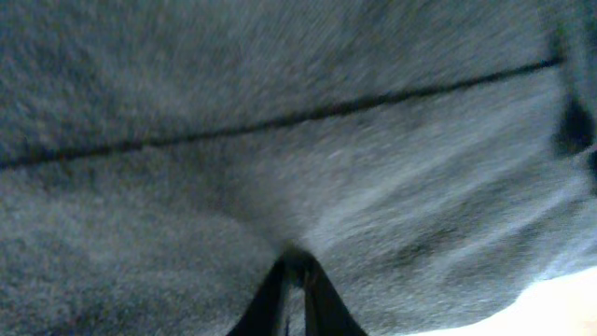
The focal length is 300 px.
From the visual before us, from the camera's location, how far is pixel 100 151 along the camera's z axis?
0.210 ft

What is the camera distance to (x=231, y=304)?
102 millimetres

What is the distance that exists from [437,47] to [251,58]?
0.142 ft

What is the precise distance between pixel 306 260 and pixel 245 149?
4.8cm

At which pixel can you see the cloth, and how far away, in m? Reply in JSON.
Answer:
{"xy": [289, 187], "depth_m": 0.082}

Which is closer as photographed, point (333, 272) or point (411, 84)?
point (411, 84)

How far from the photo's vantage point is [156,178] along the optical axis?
0.234ft

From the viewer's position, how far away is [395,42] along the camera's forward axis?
67mm

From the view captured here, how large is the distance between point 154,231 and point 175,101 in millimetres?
37

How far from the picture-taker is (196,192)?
0.077 m

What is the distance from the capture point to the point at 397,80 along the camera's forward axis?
0.237ft

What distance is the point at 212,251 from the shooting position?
0.292ft

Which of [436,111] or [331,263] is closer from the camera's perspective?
[436,111]

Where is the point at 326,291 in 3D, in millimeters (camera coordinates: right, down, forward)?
(6, 29, 71)

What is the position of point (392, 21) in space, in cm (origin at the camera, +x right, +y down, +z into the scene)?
(2.0, -3.2, 6.5)

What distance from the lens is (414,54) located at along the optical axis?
0.070 metres

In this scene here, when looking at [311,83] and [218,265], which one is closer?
[311,83]

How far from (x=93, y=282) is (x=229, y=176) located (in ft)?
0.163
